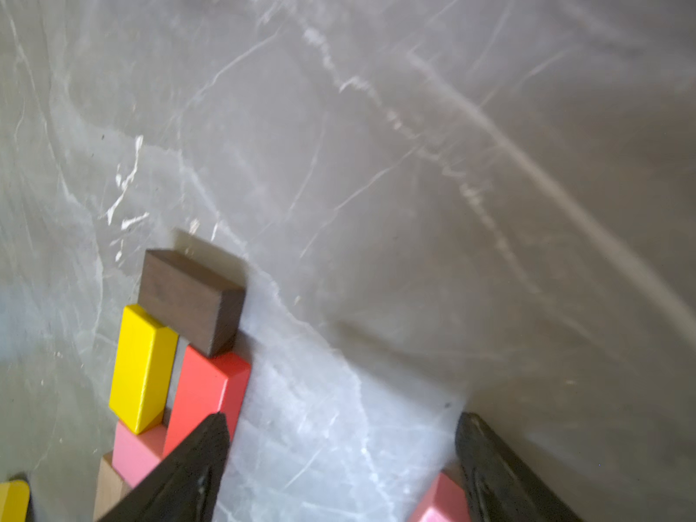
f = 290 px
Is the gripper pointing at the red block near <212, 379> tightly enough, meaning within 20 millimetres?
no
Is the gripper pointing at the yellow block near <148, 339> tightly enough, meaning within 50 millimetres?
no
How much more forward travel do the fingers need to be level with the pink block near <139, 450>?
roughly 35 millimetres
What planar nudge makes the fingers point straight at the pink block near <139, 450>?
left 106 millimetres, down 66 millimetres
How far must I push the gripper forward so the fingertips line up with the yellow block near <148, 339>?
roughly 55 millimetres
